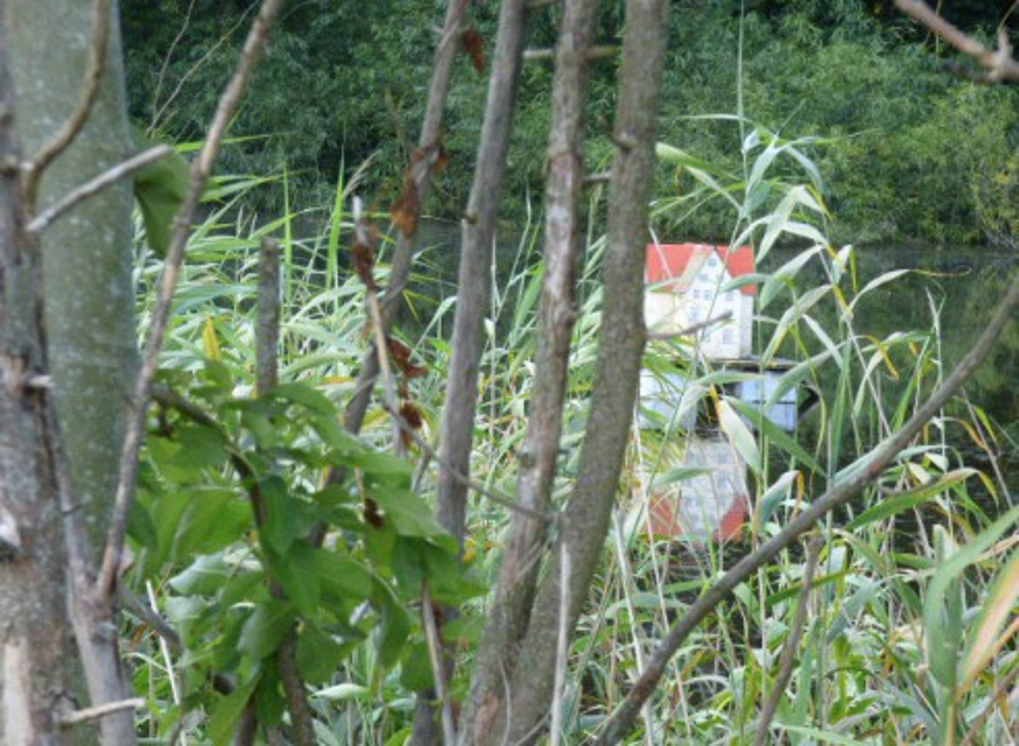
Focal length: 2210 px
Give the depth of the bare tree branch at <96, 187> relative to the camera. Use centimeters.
256.0 cm
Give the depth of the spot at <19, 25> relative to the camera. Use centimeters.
298.8 cm
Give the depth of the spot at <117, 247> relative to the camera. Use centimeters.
305.4 cm
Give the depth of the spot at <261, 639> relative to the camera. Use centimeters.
330.7 cm
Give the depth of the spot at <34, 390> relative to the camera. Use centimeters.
261.3 cm
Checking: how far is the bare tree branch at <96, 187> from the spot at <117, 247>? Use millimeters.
500 mm
